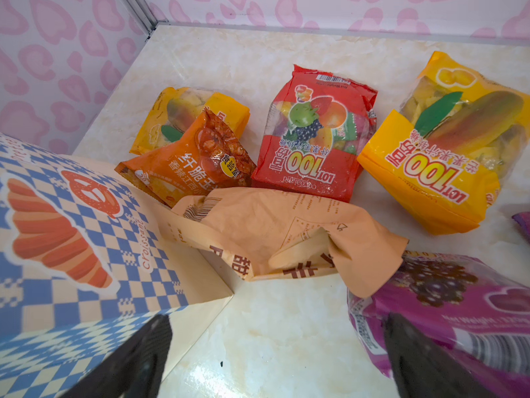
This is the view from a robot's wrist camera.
Operator: Which way across the photo must the purple packet at (516, 336) be dragged so that it reaches the tan paper packet at (278, 234)? Choose right or left.
[A] right
[B] left
Robot: [B]
Operator: Given the yellow snack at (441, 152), is the purple packet at (516, 336) down or up from it in the picture?
[A] up
[B] down
Robot: [B]
Operator: Which way, left or right, should the yellow snack be dragged across the image to reach the tan paper packet at (278, 234)?
[A] right
[B] left
Robot: [B]
Operator: Judging by the image, which way, down or up, should the purple packet at (516, 336) go to reach the tan paper packet at (278, 234)?
[A] down
[B] up
Robot: [B]
Operator: The purple packet at (516, 336) stays put; to reach it, must the yellow snack move farther from the camera or closer to it?
[A] closer
[B] farther
Robot: [A]
